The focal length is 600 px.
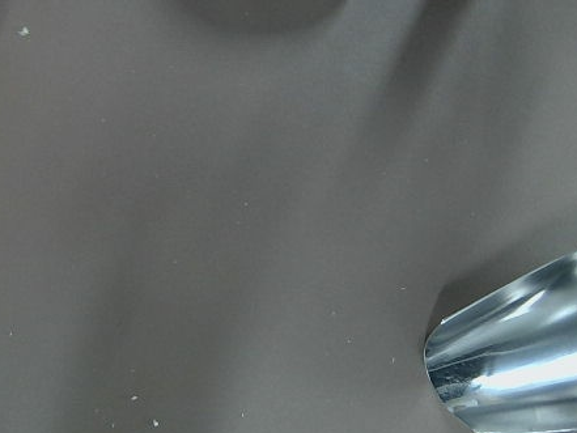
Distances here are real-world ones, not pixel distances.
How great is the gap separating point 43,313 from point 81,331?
0.082ft

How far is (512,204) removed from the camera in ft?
1.20

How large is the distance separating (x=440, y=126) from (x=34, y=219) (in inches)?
9.75

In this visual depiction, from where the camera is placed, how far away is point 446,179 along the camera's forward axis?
36.4 cm

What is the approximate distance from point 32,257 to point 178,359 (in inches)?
4.17

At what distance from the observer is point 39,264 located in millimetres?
352

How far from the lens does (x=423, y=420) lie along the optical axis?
35.7 centimetres

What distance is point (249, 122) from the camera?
0.36 m

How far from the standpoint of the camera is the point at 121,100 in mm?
359

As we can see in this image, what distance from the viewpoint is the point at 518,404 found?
1.131 feet

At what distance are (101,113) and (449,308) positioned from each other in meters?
0.24

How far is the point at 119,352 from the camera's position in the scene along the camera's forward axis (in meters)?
0.35

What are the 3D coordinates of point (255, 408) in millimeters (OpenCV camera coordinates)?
(-19, 113, 353)

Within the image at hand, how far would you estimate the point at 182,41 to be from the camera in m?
0.36

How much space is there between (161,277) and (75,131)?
10.2 centimetres

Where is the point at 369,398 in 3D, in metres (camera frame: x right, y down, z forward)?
(0.047, 0.106, 0.356)

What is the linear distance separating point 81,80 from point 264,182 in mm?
126

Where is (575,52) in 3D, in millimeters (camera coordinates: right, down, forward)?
(172, -98, 371)
